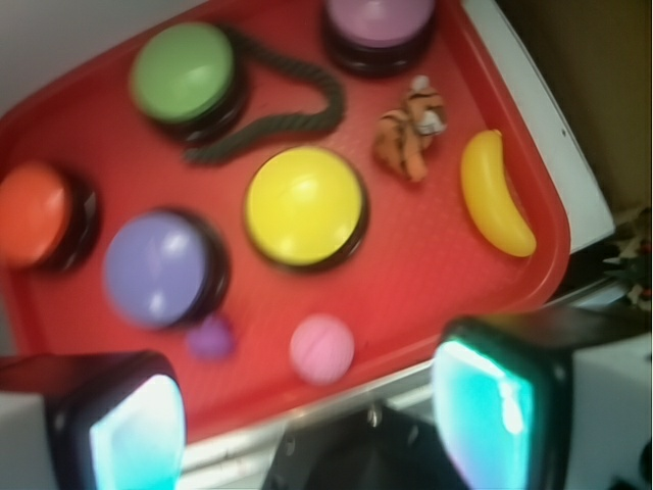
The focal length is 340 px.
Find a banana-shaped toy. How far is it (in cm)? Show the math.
Position in the image: (497, 218)
Opposite edges: (473, 138), (511, 254)
Span in the image = sqrt((511 - 473)**2 + (254 - 138)**2) = 122 px
True span ~ 8.4 cm
Depth = focal length * true span / span in the image = 340 * 8.4 / 122 = 23.4 cm
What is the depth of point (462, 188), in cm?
23.3
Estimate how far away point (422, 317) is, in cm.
23.4
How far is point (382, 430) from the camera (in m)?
0.214
